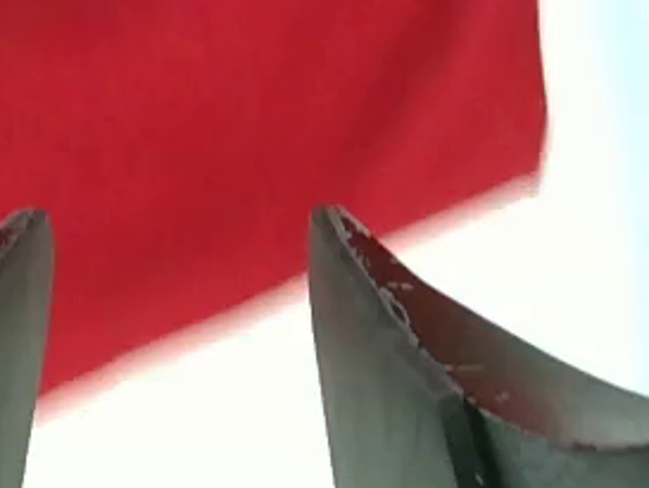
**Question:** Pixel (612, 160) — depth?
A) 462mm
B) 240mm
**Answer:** A

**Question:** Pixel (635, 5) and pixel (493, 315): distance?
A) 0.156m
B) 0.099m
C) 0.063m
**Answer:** A

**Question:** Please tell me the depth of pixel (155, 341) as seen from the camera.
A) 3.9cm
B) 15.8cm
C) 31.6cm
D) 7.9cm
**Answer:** C

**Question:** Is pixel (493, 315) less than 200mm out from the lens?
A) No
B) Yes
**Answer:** A

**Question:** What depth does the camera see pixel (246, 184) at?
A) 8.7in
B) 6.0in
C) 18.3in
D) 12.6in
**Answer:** D

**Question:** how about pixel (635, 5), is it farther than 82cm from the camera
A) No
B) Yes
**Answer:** A

